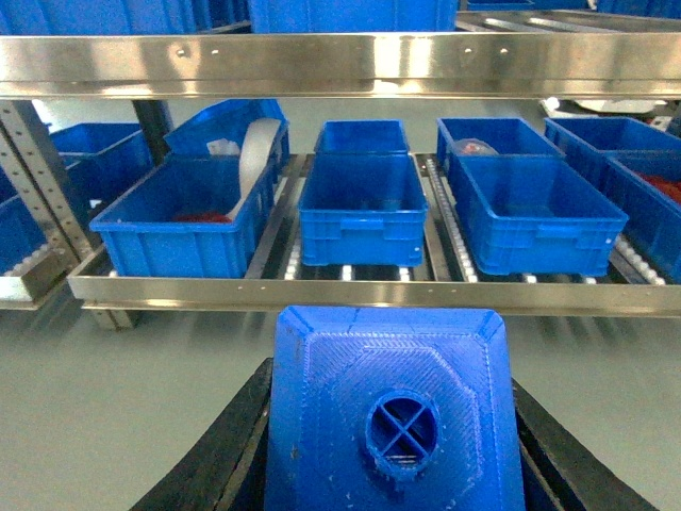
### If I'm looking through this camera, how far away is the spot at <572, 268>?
1.108 metres from the camera.

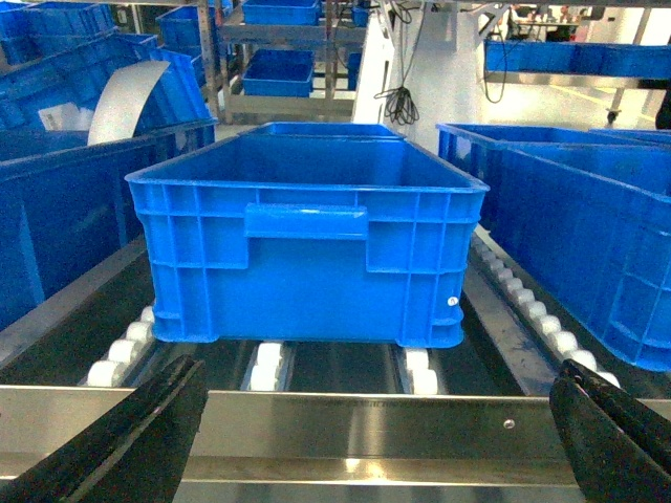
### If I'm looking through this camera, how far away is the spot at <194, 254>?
0.385 metres from the camera.

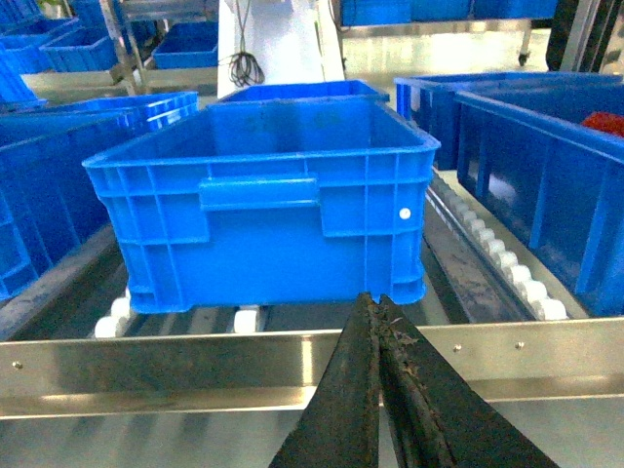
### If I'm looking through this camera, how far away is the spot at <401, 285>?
0.397 metres from the camera.

